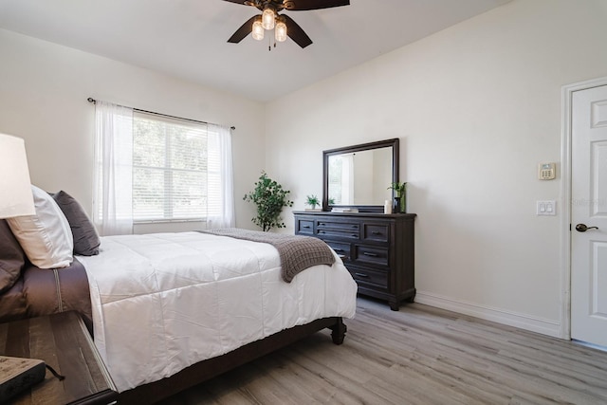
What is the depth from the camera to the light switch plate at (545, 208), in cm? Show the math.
Opposite edges: (536, 208), (556, 208)
Physical span across the line of sight ≈ 16.9 cm
Span in the image = 556 - 536 = 20 px
Focal length ≈ 290 px
Distance = focal length · physical span / span in the image = 290 · 16.9 / 20 = 245.1 cm
